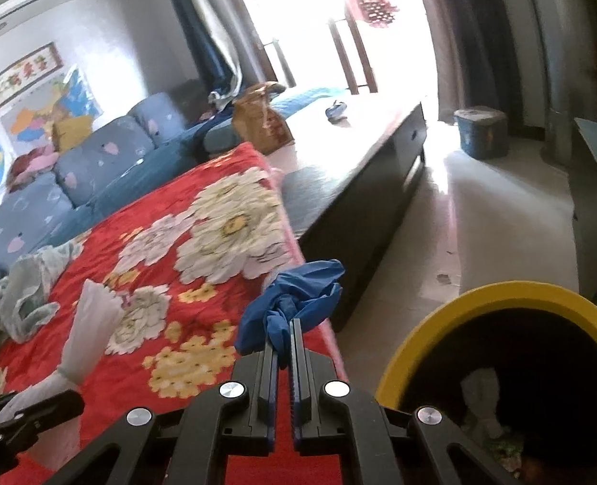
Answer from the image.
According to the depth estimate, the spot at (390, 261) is 107 cm from the camera.
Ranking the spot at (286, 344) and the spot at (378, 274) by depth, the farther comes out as the spot at (378, 274).
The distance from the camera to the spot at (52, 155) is 198 cm.
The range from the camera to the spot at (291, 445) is 14 cm.
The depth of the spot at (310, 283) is 15 cm.
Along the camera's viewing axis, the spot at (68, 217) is 185 cm out.
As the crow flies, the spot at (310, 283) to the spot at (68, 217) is 252 cm.
